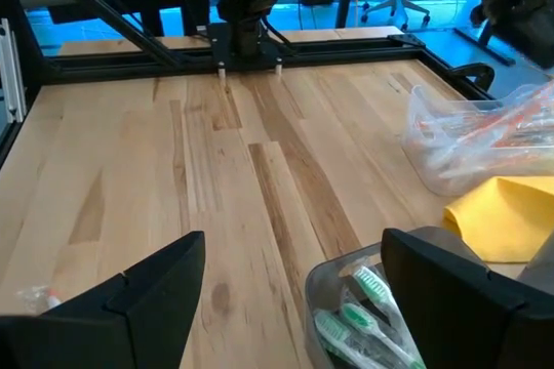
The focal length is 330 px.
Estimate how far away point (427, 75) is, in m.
0.65
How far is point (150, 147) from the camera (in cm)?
45.5
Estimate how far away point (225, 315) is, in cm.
29.2
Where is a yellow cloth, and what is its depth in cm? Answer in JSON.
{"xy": [504, 216], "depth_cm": 36.7}
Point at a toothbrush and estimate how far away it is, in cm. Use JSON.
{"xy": [358, 317], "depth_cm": 24.9}
